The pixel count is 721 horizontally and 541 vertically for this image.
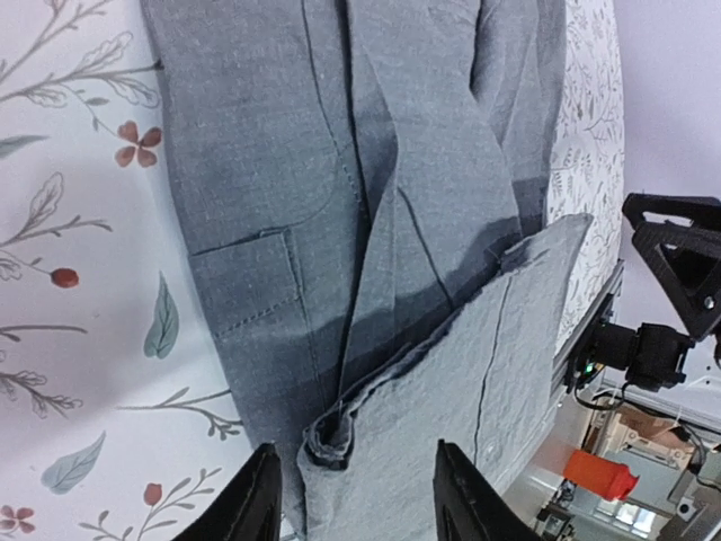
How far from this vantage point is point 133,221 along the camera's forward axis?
95 mm

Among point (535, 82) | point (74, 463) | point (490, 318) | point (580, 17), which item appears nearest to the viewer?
point (74, 463)

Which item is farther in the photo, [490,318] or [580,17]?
[580,17]

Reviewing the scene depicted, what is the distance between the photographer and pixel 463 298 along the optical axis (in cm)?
16.6

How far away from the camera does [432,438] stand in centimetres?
17.5

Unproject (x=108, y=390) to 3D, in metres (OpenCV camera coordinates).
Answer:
(-0.076, 0.038, 0.097)

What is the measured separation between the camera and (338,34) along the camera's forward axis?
109 millimetres

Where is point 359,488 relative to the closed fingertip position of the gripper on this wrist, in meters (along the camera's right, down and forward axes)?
(0.001, 0.047, 0.057)

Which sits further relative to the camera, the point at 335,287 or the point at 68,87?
the point at 335,287

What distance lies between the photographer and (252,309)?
116 mm

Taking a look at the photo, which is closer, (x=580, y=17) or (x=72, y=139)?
(x=72, y=139)

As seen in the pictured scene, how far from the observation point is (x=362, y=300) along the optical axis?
0.434ft

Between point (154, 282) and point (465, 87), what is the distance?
13.5cm

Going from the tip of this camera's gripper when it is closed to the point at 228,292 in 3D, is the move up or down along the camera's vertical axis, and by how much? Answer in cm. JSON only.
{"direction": "up", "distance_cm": 4.4}

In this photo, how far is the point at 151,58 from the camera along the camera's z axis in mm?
87

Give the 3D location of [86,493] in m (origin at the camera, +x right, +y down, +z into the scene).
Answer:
(-0.092, 0.078, 0.092)

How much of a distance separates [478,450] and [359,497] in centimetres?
10.4

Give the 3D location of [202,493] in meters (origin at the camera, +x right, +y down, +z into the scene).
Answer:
(-0.061, 0.089, 0.124)

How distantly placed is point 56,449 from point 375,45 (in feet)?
0.56

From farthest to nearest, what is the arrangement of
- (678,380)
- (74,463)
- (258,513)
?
(678,380)
(74,463)
(258,513)

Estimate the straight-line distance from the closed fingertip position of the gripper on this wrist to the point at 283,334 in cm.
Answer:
4.8

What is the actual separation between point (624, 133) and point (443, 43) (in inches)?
22.08

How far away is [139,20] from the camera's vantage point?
8.1 cm

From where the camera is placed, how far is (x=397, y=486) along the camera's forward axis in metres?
0.17

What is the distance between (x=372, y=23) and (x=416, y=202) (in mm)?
67

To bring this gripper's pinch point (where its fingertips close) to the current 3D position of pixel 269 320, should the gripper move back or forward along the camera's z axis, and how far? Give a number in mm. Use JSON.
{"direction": "forward", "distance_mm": 26}

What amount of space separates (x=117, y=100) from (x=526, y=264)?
18.5 cm
